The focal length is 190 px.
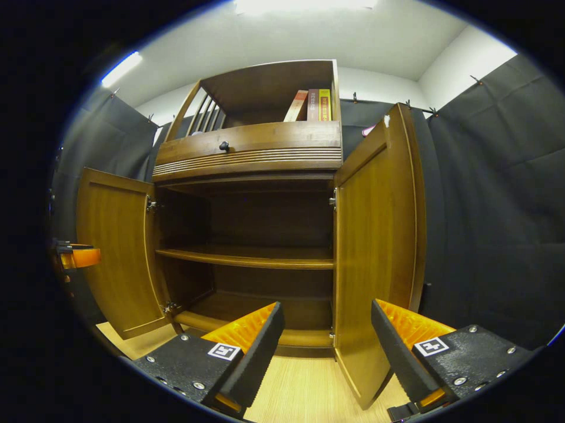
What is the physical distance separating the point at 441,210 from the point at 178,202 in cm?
128.4

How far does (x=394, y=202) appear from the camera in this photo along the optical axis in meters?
0.141

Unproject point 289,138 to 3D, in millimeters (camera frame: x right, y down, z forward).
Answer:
(10, -208, 446)

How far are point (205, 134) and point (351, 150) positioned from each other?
785mm

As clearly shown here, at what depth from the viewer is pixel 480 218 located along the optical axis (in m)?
0.503

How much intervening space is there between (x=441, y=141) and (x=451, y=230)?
661 millimetres

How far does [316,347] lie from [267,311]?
1.569 ft

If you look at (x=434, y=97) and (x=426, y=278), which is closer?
(x=426, y=278)

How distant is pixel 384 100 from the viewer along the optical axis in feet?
3.380

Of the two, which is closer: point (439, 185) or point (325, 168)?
point (325, 168)

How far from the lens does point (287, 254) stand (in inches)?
21.44

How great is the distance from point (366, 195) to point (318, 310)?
630mm

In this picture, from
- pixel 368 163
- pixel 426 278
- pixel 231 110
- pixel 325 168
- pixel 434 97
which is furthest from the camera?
pixel 434 97

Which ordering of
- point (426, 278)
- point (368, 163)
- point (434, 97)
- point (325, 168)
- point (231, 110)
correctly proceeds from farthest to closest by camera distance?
point (434, 97), point (231, 110), point (426, 278), point (325, 168), point (368, 163)

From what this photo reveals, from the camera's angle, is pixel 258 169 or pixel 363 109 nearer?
pixel 258 169

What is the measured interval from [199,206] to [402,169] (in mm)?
812

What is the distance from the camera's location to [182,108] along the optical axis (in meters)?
0.566

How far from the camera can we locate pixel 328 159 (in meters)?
0.414

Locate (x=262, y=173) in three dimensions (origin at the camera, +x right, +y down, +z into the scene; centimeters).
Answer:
(-5.1, -10.5, 45.5)

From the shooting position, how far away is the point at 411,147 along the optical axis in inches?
4.32

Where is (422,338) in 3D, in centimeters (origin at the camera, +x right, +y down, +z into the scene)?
(6.8, 7.7, 5.5)

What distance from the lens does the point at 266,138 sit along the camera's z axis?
0.457 metres

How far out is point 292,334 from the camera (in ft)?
1.547
